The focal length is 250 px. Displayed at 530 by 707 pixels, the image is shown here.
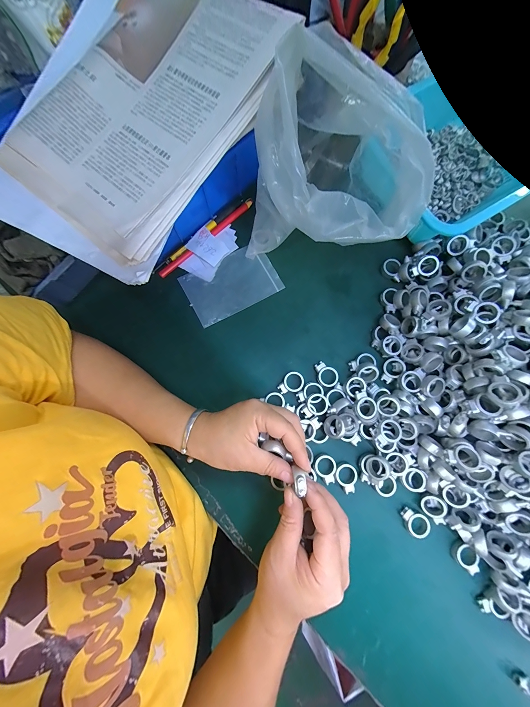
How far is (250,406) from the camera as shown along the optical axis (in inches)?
9.54

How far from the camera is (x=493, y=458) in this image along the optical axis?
0.270 metres

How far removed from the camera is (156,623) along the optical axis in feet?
0.597

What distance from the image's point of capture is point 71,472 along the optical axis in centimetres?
17.0

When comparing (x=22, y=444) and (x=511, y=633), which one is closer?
(x=22, y=444)

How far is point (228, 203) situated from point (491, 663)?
25.33 inches

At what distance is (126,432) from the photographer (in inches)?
9.21

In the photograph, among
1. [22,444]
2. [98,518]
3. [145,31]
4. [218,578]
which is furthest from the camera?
[218,578]

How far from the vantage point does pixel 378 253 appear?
0.351 m

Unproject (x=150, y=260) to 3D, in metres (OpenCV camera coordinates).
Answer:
(-0.111, -0.091, 0.244)

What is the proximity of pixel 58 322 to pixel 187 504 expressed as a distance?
22.7cm

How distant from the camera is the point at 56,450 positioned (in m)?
0.164

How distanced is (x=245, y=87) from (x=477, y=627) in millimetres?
619

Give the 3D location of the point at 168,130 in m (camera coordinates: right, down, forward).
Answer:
(-0.095, -0.220, 0.248)

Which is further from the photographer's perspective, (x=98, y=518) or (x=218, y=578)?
(x=218, y=578)

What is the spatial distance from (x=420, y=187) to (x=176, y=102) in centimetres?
25.2

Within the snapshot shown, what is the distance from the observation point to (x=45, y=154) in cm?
27.2

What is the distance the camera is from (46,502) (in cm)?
15.1

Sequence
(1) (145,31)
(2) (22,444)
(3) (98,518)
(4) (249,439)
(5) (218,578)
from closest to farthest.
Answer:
(2) (22,444)
(3) (98,518)
(4) (249,439)
(1) (145,31)
(5) (218,578)

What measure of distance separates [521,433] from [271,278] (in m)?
0.330

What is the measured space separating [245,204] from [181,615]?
1.471ft

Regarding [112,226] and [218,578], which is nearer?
[112,226]

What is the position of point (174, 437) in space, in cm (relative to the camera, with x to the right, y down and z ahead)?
(-8.8, 8.1, 24.4)
